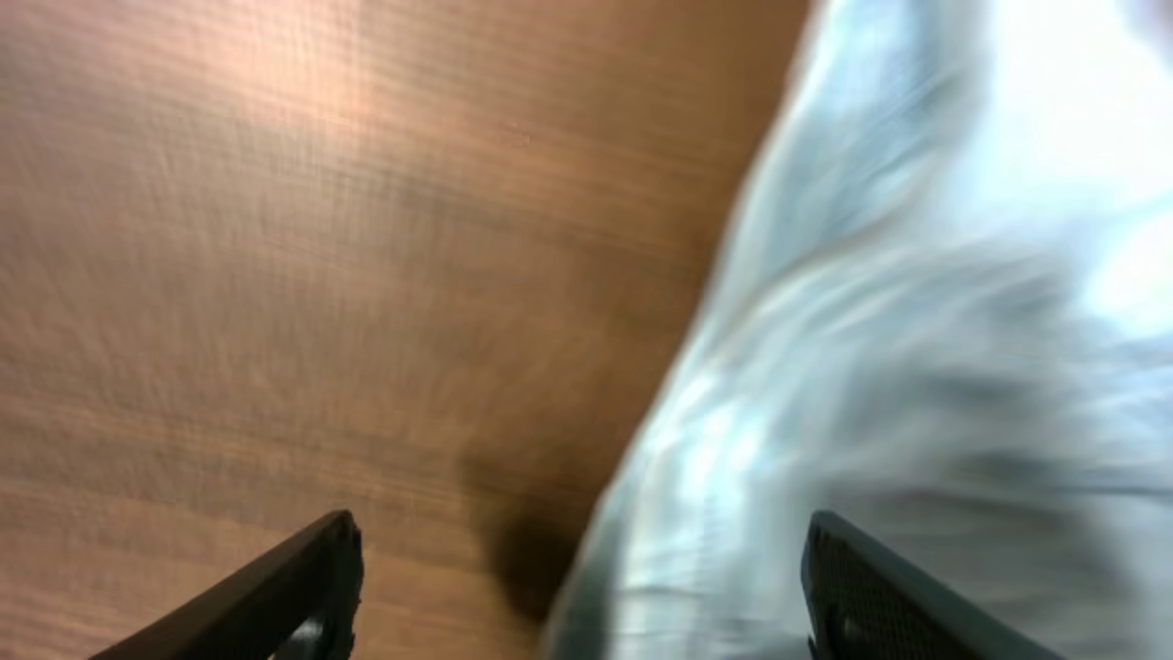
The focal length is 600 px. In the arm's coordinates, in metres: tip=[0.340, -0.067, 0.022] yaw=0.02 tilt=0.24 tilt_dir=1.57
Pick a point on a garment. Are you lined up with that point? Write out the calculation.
Garment: pixel (919, 385)
Spot straight below the gripper: (582, 455)
Offset right in the image ~ 0.070 m
Offset up in the image ~ 0.017 m
Image right, in the arm's axes = (cos(yaw), sin(yaw)) = (cos(0.02), sin(0.02)) = (1.000, 0.020)
Image up, in the arm's axes = (-sin(yaw), cos(yaw)) = (-0.020, 1.000)
Move = offset right * image right + offset up * image up = 0.070 * (1.000, 0.020) + 0.017 * (-0.020, 1.000) = (0.070, 0.018) m
New position = tip + move = (0.340, -0.067) + (0.070, 0.018) = (0.410, -0.049) m
Distance to move = sqrt(0.070**2 + 0.018**2) = 0.072 m
Lined up (within 0.02 m)? 0.072 >= 0.02, so no
